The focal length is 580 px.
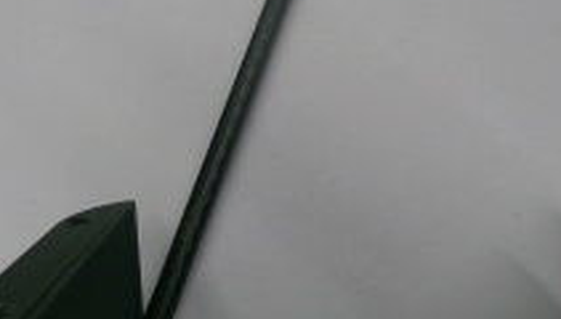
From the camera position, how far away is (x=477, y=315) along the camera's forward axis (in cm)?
10.4

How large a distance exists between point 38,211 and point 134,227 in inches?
1.20

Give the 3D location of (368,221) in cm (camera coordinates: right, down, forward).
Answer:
(1.7, 1.2, 11.3)

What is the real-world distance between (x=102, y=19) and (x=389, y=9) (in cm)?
6.6

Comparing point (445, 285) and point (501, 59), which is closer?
point (445, 285)

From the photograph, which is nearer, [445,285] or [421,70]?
[445,285]

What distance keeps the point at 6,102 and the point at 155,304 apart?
0.057 m

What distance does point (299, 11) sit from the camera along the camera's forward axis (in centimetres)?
13.7

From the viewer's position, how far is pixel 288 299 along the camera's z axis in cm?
10.6

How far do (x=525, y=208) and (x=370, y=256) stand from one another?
0.033m

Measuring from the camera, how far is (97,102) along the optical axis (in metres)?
0.126

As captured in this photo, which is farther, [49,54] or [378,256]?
[49,54]

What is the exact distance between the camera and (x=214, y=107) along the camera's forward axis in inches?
4.93

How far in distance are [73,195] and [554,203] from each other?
0.096 m

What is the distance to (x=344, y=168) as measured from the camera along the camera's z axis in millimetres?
118

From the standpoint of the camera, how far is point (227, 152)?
0.120 m

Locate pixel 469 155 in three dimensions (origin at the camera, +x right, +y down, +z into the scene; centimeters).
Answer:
(3.9, -0.1, 11.9)

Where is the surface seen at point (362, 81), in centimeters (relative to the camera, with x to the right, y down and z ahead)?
(1.8, -1.7, 12.8)

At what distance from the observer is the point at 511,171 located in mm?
117

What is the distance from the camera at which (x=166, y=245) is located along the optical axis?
112mm

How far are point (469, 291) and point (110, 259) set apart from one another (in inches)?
2.58
